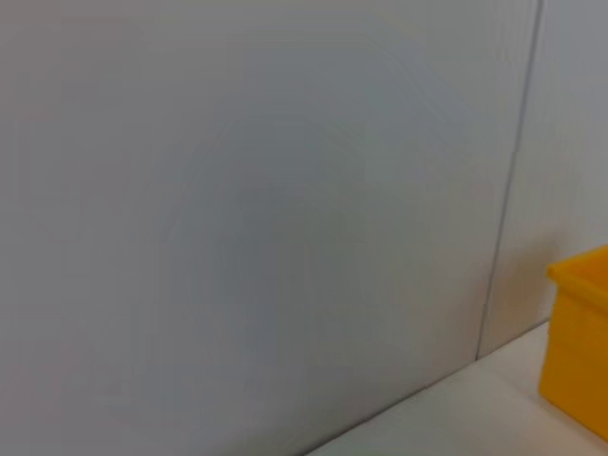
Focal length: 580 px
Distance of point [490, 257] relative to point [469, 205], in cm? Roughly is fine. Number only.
6

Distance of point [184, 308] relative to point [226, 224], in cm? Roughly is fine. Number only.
5

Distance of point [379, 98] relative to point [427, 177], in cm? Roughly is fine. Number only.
8

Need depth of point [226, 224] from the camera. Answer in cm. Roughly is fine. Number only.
30

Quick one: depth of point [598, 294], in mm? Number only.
389

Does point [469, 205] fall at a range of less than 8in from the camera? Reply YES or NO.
NO

